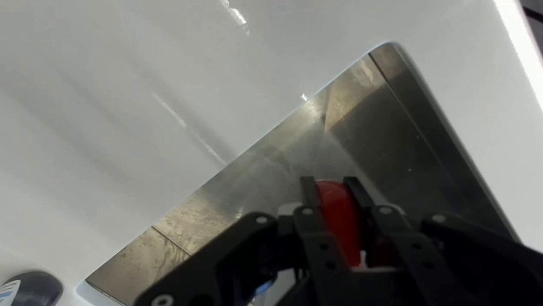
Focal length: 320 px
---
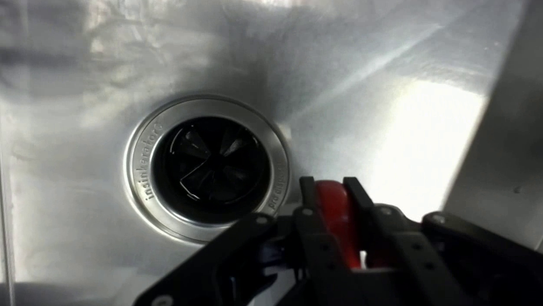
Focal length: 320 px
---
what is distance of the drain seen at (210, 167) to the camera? 9.5 inches
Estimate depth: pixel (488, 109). 8.9 inches
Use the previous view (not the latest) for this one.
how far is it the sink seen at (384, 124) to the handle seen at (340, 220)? 13.6 inches
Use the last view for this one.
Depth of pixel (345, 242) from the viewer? 5.2 inches
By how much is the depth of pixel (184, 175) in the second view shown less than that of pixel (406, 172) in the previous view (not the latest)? 9.8 inches
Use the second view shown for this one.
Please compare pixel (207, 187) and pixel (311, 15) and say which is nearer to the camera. Pixel (311, 15)
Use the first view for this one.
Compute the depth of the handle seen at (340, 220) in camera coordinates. 5.5 inches
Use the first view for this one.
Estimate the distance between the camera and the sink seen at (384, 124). 17.8 inches
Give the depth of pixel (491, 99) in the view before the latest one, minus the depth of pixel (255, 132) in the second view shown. 1.7 inches
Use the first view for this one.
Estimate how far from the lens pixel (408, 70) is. 10.1 inches
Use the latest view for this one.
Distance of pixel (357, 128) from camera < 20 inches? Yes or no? Yes
